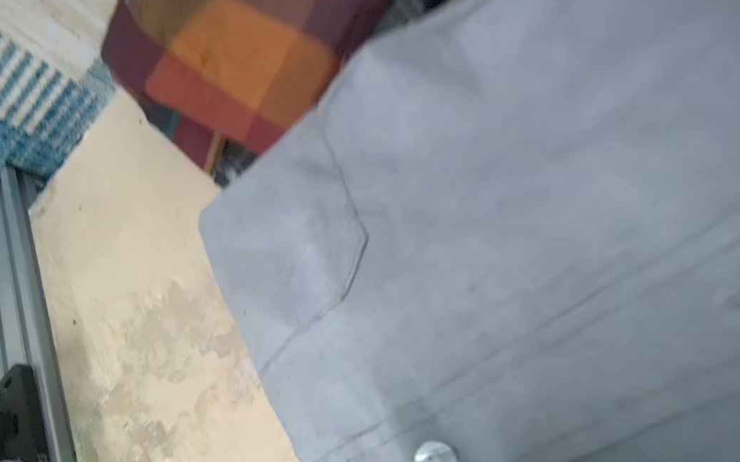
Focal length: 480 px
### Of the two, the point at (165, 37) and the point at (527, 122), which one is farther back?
The point at (165, 37)

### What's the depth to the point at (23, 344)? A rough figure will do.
About 33 centimetres

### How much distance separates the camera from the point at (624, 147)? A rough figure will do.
About 14 centimetres

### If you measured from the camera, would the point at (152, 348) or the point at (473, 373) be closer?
The point at (473, 373)

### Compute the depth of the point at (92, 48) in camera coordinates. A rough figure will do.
About 43 centimetres

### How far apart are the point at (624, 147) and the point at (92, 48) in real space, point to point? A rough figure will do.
About 46 centimetres

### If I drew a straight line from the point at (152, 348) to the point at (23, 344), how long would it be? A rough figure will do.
About 15 centimetres

